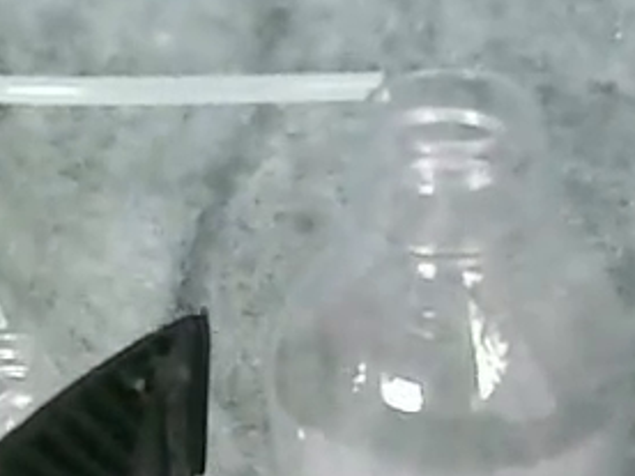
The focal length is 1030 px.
The scene depth at pixel (65, 313) is 15.8 centimetres.
The z-distance from the camera to pixel (240, 44) is 12.8 centimetres.
The camera is separated from pixel (37, 458) by 10.5 centimetres.
Taking depth into account, pixel (240, 44) and pixel (435, 380) are 5.5 centimetres apart.
From where the picture was taken, pixel (77, 24) is about 13.1 centimetres away.
Seen from the camera, pixel (435, 380) lies at a depth of 14.7 centimetres.
Pixel (585, 102) sits 12.4 centimetres from the camera.
As far as I can tell, pixel (67, 54) is 13.4 centimetres from the camera.
